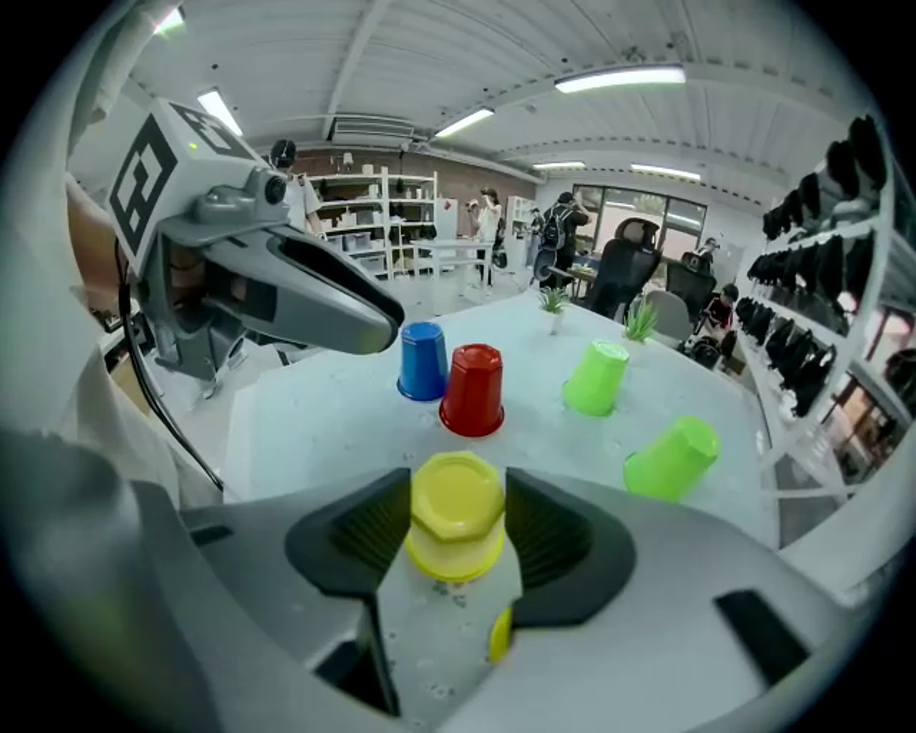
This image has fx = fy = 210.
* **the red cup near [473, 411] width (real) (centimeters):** 5.0
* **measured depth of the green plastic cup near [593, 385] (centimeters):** 22.6
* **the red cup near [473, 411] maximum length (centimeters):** 9.2
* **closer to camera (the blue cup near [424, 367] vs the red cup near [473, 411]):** red cup
